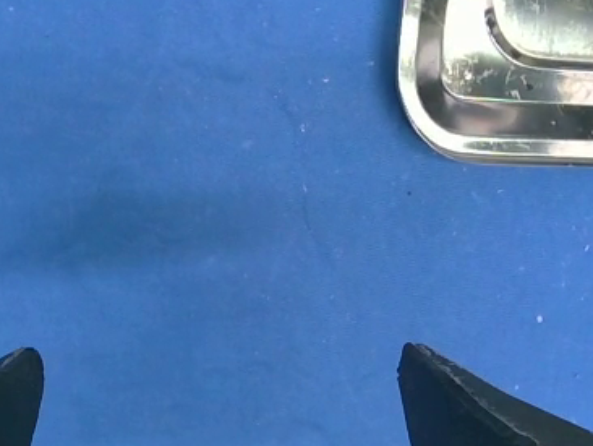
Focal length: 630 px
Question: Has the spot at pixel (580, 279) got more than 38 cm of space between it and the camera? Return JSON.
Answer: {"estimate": false}

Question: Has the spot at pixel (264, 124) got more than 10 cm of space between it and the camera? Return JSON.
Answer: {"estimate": true}

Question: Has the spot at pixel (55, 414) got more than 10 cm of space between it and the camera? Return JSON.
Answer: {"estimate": true}

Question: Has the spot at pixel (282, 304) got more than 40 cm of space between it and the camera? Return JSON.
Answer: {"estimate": false}

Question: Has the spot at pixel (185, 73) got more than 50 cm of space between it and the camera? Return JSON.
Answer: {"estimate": false}

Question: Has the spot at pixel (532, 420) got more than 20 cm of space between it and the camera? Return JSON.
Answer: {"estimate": false}

